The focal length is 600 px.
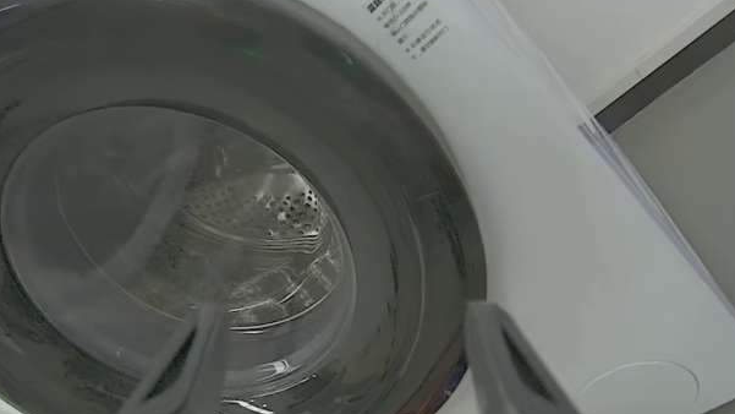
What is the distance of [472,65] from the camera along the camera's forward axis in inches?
16.21

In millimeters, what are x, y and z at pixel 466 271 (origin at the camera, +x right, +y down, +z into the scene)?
(71, 47, 443)

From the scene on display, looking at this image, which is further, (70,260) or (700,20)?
(700,20)

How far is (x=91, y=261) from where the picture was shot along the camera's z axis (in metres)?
0.548

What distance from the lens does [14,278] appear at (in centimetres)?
52.0

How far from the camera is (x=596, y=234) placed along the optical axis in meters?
0.476

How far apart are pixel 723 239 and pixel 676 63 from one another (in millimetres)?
378

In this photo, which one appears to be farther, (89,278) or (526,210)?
(89,278)

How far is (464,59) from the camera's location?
41.0 centimetres

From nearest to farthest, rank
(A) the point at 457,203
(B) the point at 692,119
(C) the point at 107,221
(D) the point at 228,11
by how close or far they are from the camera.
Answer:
(D) the point at 228,11
(A) the point at 457,203
(C) the point at 107,221
(B) the point at 692,119

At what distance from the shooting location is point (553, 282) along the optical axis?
1.642 ft

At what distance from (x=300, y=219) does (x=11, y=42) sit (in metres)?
0.248

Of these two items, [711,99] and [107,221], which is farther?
[711,99]

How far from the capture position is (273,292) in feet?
1.879

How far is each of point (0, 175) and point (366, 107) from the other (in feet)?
0.983

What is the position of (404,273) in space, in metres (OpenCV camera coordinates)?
(0.026, 0.051, 0.460)

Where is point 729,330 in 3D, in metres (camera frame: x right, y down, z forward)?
(0.313, 0.107, 0.528)

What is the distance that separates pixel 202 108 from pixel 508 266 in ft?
0.864

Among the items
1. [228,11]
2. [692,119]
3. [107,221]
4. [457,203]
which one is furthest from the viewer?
[692,119]

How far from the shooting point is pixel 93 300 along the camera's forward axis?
570mm

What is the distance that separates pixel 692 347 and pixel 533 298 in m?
0.159

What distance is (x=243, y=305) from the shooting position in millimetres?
575

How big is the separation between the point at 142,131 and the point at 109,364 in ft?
0.840
